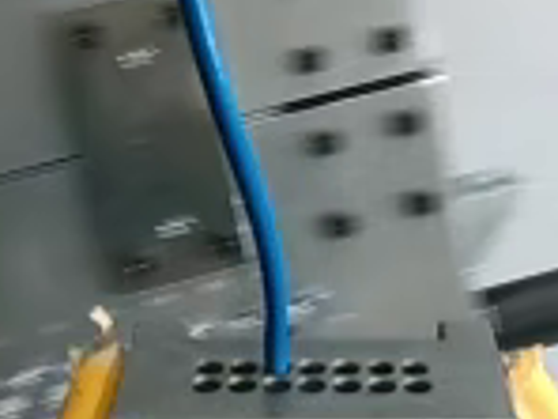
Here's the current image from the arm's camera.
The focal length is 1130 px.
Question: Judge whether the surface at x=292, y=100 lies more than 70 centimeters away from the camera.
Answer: nope

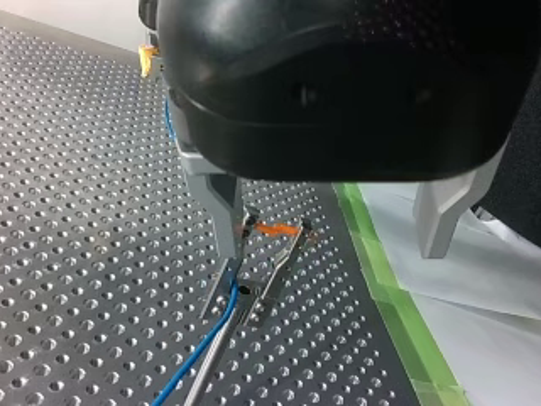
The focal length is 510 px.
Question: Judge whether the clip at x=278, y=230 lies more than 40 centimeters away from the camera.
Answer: nope

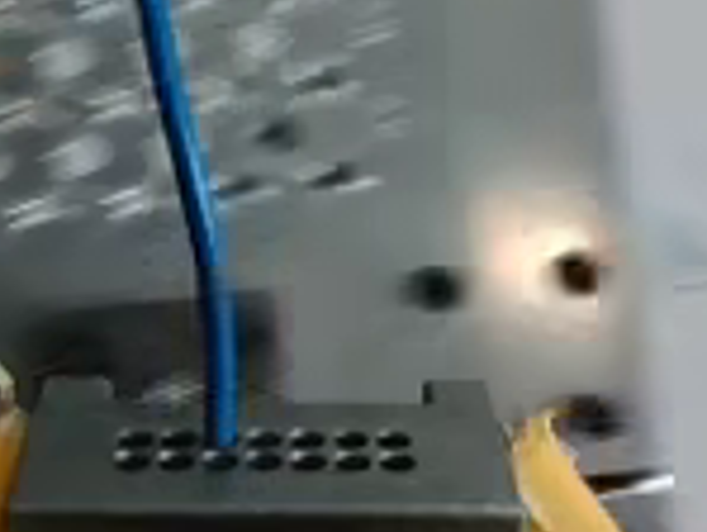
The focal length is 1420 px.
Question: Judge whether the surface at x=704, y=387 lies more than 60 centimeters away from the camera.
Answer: nope

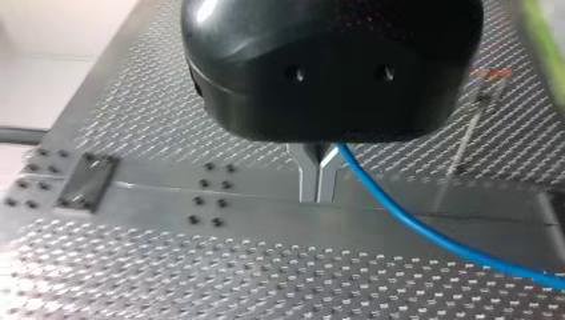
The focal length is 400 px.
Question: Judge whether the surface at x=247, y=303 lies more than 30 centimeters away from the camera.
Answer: yep

